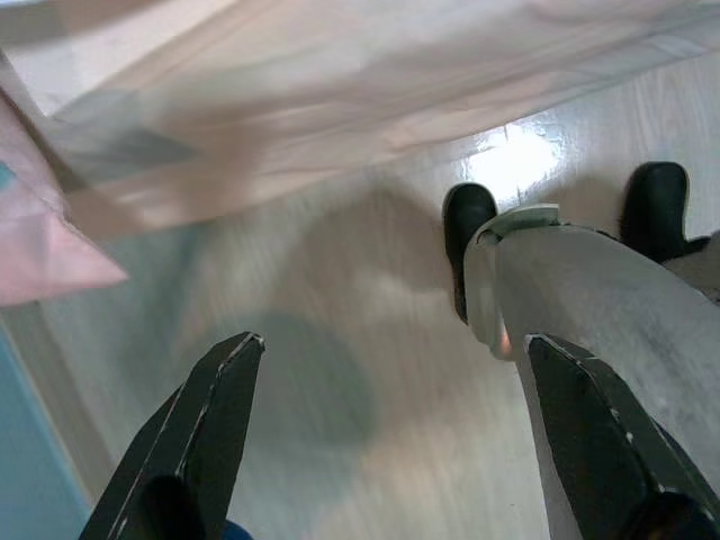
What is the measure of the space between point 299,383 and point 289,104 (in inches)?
19.71

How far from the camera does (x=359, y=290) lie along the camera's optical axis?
649mm

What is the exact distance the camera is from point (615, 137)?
0.585 metres

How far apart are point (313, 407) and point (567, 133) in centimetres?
52.4

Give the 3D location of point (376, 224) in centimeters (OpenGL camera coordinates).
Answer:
(1.9, 6.1, -62.8)

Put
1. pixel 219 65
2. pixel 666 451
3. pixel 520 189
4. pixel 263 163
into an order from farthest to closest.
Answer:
1. pixel 520 189
2. pixel 263 163
3. pixel 219 65
4. pixel 666 451

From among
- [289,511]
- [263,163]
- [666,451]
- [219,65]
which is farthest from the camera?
[289,511]

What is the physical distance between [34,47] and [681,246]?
65.1 centimetres

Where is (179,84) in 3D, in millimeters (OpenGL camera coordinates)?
(-90, 91, -225)

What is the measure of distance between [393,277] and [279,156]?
316mm

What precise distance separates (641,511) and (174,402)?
0.250 feet

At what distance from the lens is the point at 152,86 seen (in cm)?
21.9

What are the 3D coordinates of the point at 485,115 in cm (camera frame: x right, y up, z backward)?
(11.8, 14.8, -43.9)

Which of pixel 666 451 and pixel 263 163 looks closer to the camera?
pixel 666 451

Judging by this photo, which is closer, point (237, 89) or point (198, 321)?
point (237, 89)

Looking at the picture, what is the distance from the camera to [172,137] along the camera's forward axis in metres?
0.273

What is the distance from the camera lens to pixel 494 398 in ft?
2.216

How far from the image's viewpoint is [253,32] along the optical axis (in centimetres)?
20.3

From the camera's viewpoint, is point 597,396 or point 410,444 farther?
point 410,444

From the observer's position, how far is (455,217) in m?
0.594

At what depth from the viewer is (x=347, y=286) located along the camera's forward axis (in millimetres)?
649

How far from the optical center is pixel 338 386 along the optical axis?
68.3 cm

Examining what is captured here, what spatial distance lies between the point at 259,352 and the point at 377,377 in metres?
0.586
